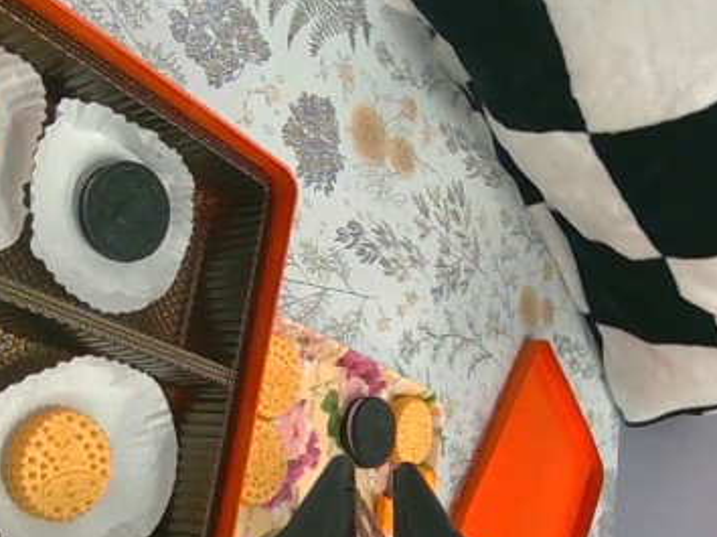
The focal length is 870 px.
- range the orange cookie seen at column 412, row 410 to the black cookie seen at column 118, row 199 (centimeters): 26.4
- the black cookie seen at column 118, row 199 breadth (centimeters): 4.3
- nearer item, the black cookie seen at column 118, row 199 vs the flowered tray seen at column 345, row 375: black cookie
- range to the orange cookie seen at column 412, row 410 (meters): 0.596
